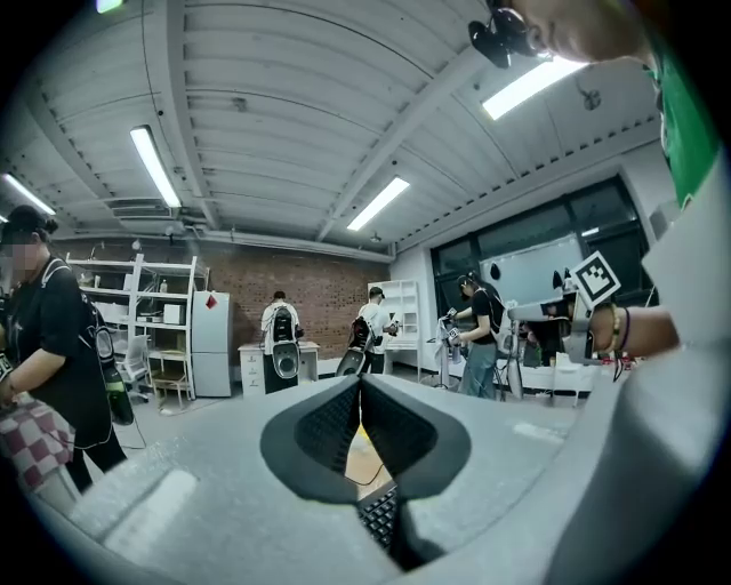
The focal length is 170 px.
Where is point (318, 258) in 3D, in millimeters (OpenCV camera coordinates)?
(-868, -637, 3524)

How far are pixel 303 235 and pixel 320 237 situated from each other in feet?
1.757

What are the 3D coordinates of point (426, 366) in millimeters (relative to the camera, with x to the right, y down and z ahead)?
(1351, 1559, 3209)

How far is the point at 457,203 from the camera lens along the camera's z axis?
2481mm

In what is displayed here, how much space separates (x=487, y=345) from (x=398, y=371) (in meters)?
2.486

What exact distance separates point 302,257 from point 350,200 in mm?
1645

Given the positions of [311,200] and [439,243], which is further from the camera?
[439,243]

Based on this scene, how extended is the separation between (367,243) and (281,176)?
249.8cm

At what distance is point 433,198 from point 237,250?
348.2 cm

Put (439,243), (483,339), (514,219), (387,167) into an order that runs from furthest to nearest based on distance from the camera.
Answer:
(439,243)
(514,219)
(387,167)
(483,339)

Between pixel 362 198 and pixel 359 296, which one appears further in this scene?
pixel 359 296

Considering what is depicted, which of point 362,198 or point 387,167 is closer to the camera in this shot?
point 387,167

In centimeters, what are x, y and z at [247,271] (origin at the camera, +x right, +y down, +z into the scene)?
(-202.9, -32.4, 280.7)

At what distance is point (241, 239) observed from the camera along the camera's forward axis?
256.8 cm

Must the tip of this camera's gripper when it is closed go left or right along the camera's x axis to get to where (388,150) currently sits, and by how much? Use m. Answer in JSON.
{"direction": "right", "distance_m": 0.274}

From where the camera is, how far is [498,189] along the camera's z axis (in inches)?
78.16

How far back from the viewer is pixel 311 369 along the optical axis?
9.308 ft

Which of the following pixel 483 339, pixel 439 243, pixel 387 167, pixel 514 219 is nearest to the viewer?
pixel 483 339

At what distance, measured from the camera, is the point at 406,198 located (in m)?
2.419

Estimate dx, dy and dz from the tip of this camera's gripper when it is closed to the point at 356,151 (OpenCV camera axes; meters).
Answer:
(-0.038, -1.564, 1.492)

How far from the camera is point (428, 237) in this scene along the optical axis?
10.538 feet

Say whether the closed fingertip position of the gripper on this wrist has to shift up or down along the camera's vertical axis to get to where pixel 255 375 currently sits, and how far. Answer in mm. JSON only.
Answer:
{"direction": "down", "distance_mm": 1197}

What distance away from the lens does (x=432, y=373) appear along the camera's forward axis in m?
3.094

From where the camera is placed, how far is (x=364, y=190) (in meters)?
2.247

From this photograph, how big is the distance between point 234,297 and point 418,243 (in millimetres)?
3698

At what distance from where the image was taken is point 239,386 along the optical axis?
2253 millimetres

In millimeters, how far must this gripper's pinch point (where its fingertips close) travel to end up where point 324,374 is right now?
3501
